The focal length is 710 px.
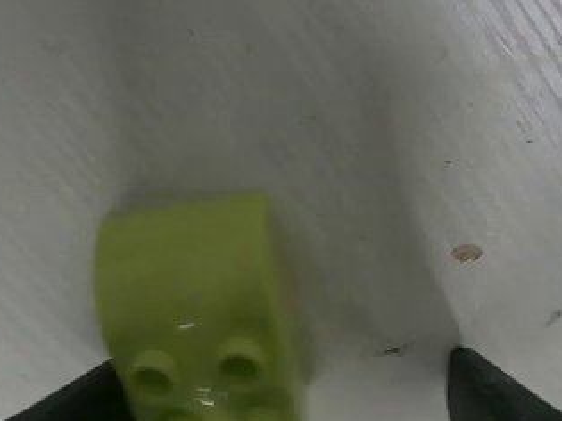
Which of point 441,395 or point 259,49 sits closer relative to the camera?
point 259,49

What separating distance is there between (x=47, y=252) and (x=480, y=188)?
84mm

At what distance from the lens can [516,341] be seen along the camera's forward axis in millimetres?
143

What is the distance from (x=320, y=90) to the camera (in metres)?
0.12

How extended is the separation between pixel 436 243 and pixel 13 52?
83 mm

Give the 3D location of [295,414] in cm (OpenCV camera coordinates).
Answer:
(0.3, 3.9, 13.1)

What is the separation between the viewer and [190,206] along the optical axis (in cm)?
13.2

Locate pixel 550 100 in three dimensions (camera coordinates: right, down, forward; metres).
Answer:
(0.047, -0.019, 0.122)

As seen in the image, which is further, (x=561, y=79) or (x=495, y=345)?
(x=495, y=345)

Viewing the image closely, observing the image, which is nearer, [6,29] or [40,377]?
[6,29]

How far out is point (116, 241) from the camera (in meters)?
0.13

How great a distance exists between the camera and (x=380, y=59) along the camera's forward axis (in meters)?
0.12

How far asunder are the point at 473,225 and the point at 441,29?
0.04 m

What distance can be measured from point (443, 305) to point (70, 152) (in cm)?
7.7

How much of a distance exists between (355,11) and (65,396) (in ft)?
0.26

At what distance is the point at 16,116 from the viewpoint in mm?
129

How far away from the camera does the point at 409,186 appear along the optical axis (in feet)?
0.43

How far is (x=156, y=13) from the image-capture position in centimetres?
12.0

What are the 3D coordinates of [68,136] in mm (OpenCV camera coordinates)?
(-38, -13, 130)

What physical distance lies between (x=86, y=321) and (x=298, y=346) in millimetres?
44

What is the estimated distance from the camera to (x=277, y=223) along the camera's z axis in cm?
13.5
